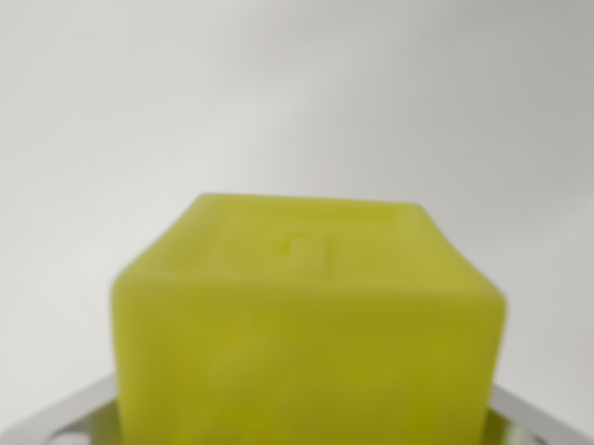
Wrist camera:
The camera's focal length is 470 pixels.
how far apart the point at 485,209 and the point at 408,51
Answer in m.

~0.129 metres.

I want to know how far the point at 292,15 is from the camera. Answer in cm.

~31.4 centimetres.

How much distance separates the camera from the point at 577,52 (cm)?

~31.9 centimetres.

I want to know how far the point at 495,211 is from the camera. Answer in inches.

~14.0 inches.

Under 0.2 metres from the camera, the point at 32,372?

No.

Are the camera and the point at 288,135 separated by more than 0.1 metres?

Yes.

